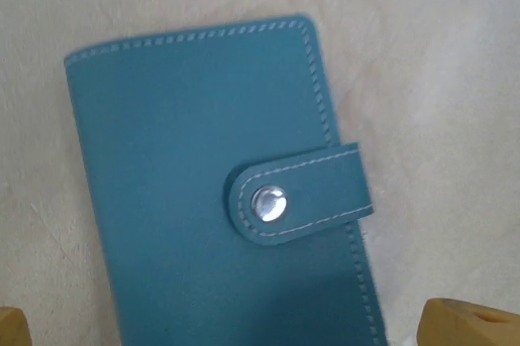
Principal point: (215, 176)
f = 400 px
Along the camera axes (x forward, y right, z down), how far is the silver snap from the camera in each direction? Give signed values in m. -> (0.107, 0.014, 0.007)
